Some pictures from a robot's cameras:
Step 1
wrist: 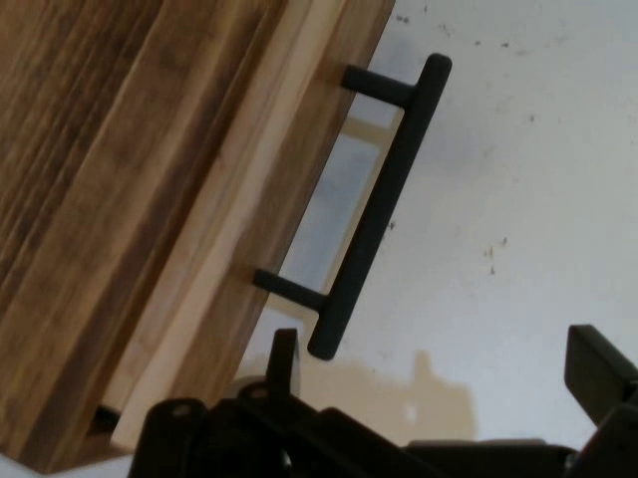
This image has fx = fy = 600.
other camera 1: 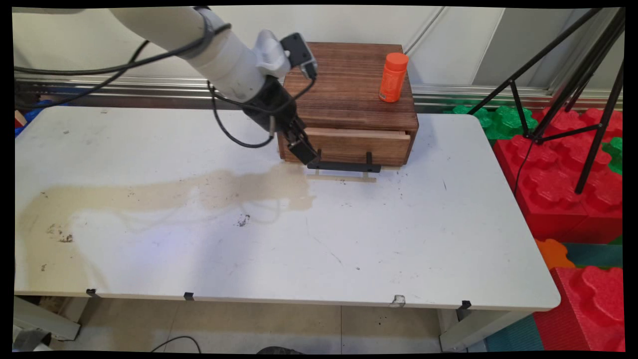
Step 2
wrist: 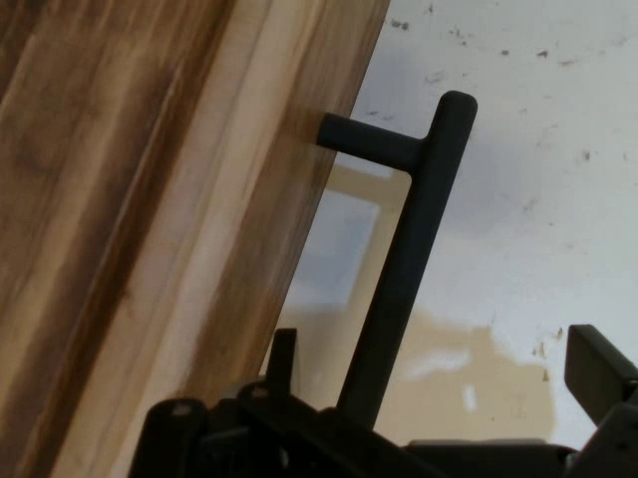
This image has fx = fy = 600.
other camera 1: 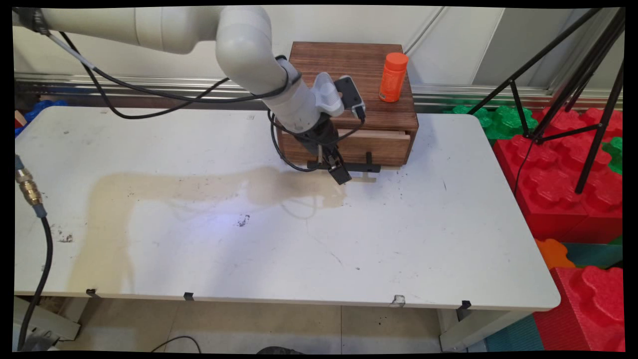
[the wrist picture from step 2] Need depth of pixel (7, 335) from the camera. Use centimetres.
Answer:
Approx. 16.7 centimeters.
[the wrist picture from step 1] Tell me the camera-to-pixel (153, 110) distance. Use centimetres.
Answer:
Approx. 27.7 centimeters.
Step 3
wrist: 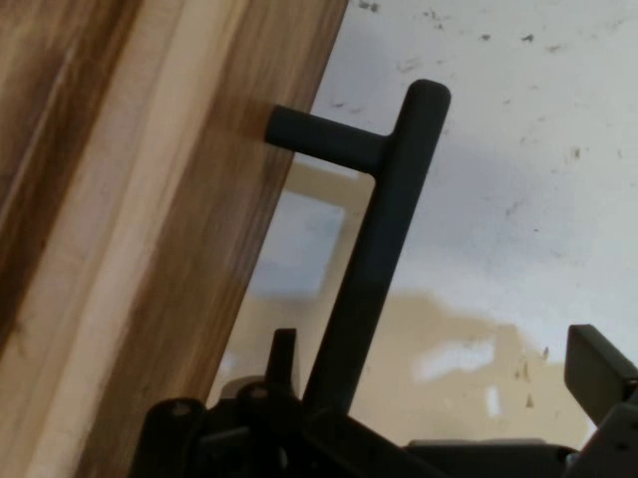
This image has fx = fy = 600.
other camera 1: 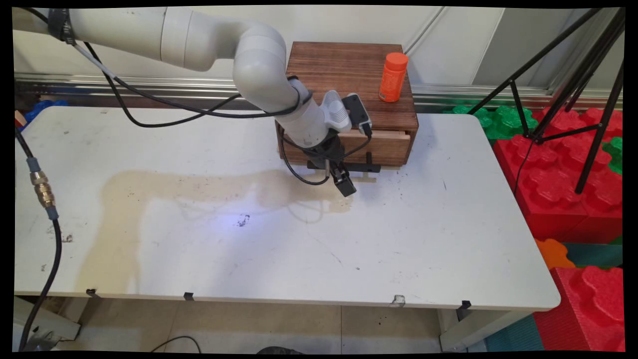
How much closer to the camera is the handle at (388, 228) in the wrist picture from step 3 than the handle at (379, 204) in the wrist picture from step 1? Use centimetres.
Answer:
13.3 centimeters.
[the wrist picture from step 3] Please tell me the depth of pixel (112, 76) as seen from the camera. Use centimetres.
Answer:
Approx. 15.2 centimeters.
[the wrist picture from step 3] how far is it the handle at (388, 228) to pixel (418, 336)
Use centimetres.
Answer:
Approx. 8.1 centimeters.
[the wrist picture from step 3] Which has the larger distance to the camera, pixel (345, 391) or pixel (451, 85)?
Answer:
Pixel (451, 85).
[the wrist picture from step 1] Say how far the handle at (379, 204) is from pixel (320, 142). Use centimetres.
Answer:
Approx. 5.9 centimeters.
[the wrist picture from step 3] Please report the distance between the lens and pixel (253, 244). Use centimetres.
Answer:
Approx. 24.2 centimeters.
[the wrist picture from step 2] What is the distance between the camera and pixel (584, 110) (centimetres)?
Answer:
Approx. 29.6 centimeters.
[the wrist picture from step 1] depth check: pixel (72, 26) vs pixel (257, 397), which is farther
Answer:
Pixel (72, 26).
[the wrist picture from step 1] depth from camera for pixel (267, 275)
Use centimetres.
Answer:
Approx. 32.4 centimeters.
